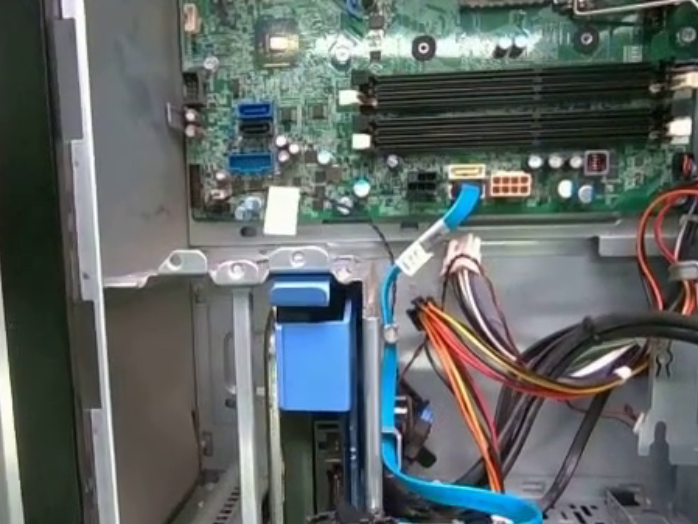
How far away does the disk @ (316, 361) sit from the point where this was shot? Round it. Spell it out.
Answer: Eighteen centimetres
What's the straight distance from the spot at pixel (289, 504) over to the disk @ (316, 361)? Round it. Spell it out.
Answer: Five centimetres
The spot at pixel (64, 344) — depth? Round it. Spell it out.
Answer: Seventeen centimetres
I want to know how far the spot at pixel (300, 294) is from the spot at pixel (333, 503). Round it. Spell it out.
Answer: Seven centimetres
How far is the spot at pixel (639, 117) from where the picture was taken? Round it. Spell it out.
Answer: Thirty centimetres
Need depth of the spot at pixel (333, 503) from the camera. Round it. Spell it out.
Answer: Nineteen centimetres
